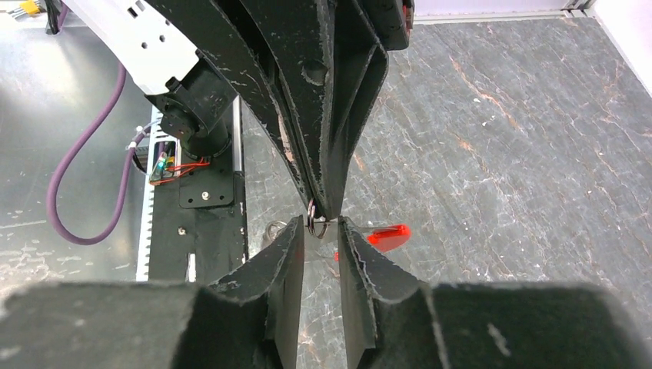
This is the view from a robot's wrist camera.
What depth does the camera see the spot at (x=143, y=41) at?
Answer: 0.299 m.
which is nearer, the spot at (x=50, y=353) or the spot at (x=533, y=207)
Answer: The spot at (x=50, y=353).
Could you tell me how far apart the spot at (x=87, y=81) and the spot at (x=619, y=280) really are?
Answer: 0.803 m.
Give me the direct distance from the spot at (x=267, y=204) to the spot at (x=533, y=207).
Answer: 0.373 m.
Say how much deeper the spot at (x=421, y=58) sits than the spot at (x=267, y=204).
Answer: 0.132 m.
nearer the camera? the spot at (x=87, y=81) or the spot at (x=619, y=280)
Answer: The spot at (x=619, y=280).
